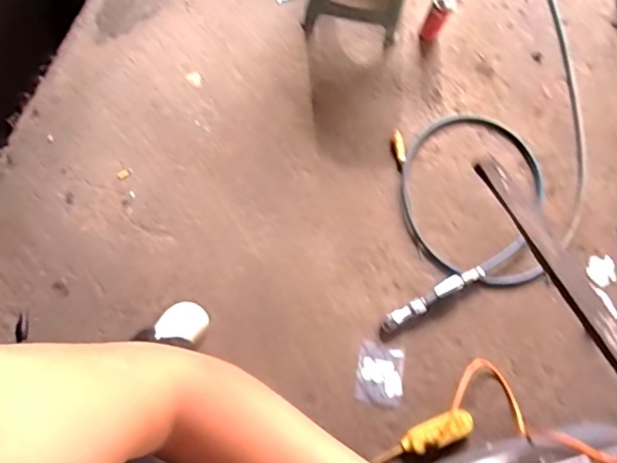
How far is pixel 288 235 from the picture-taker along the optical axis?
1530mm

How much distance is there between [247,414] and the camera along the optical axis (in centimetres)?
35.0

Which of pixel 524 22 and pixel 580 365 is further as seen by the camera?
pixel 524 22

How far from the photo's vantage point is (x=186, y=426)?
344 millimetres

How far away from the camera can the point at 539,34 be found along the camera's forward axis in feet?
5.722

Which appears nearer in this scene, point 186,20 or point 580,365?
point 580,365

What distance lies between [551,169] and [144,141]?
119.5 cm

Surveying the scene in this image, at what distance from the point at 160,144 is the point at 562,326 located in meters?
1.226

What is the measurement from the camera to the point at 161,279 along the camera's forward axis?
1.503m

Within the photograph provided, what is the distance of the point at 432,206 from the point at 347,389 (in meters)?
0.581

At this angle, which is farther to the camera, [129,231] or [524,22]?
[524,22]

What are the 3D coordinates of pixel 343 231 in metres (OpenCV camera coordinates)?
(0.098, -0.001, 1.530)

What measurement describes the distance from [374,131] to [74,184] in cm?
88.7

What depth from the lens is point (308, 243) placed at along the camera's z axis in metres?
1.521

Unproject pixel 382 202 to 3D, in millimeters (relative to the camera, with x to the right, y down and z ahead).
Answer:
(210, -82, 1557)

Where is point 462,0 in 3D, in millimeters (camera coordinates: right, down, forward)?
(490, -740, 1752)

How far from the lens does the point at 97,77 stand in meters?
1.640

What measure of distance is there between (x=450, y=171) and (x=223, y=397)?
1.363m

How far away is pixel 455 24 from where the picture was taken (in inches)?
68.06

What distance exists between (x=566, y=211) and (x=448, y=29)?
2.194 feet

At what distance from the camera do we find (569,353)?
146.0 centimetres
